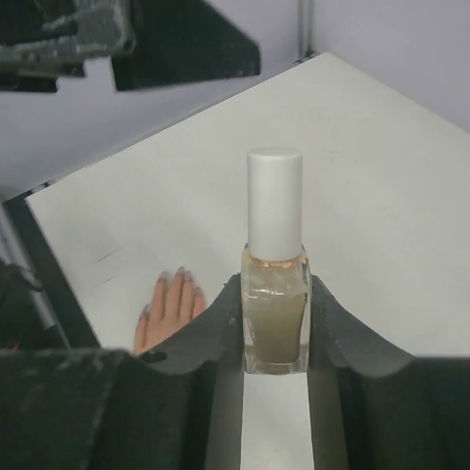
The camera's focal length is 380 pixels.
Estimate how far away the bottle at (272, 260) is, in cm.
11.1
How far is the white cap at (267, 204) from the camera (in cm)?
10.8
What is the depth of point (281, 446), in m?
0.41
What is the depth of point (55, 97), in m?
0.65
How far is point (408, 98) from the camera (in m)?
0.77
